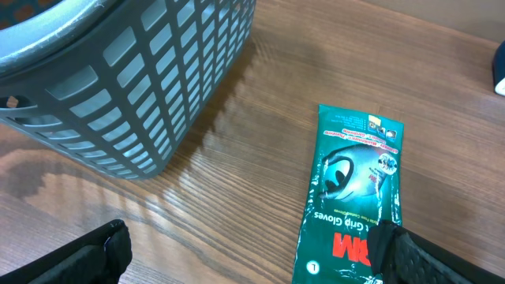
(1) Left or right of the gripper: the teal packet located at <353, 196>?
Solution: right
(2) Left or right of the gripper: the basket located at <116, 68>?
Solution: left
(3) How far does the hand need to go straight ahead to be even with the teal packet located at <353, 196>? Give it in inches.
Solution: 8.4
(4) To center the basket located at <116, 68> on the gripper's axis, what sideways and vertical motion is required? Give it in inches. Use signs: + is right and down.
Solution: [-3.5, -1.7]
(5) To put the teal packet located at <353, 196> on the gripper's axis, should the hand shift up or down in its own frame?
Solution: down
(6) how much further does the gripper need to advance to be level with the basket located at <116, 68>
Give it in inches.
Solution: 3.9
